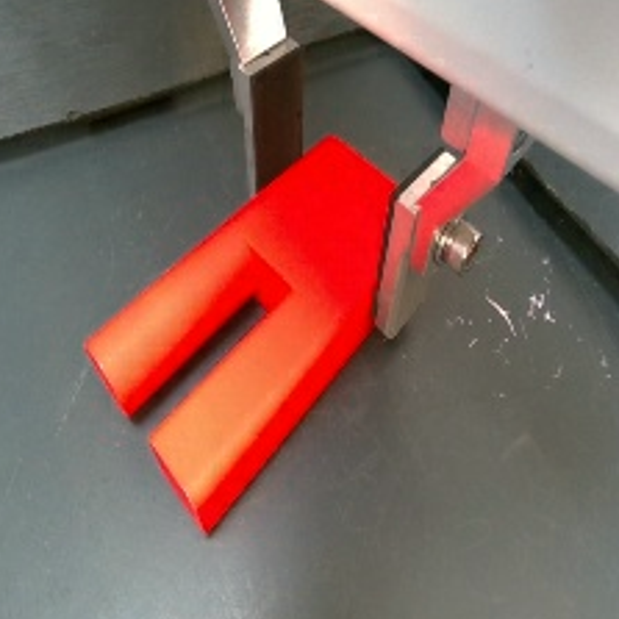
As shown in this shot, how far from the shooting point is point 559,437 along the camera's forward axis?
132mm

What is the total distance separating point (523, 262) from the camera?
164 mm

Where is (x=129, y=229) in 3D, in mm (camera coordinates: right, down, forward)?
(-67, -22, 161)

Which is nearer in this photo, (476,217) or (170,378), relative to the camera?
(170,378)

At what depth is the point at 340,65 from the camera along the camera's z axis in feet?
0.720

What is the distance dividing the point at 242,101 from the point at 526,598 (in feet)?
0.444

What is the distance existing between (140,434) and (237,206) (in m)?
0.076

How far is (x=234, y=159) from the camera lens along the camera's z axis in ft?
0.597

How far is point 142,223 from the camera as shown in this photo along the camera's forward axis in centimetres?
16.3

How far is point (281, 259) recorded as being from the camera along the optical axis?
0.447 feet

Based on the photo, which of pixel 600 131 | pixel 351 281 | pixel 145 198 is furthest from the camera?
pixel 145 198

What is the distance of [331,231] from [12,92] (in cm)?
13.2

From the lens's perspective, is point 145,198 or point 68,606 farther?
point 145,198

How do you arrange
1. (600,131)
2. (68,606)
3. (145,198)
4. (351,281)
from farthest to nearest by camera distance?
(145,198)
(351,281)
(68,606)
(600,131)

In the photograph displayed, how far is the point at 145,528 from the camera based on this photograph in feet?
0.369

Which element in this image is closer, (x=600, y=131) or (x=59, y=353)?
(x=600, y=131)

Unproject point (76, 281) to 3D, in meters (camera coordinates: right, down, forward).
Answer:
(-0.080, -0.007, 0.148)

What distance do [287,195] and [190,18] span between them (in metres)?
0.087

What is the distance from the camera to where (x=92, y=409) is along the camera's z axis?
127 mm

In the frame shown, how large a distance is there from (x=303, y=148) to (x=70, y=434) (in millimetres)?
123

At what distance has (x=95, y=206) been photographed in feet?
0.542

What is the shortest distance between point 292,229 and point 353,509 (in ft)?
0.223

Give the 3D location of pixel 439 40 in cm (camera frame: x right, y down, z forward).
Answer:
(2.2, -3.4, 7.4)
